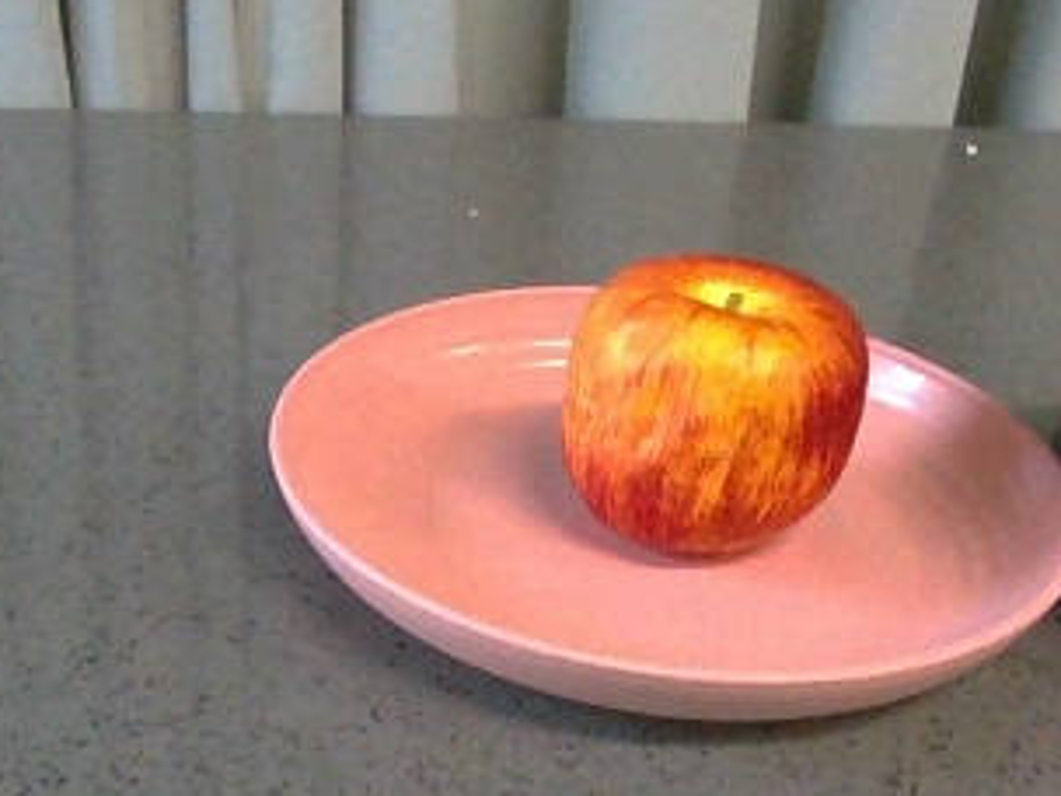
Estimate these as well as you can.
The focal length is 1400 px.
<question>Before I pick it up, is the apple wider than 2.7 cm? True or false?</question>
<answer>True.</answer>
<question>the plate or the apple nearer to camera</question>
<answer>The apple.</answer>
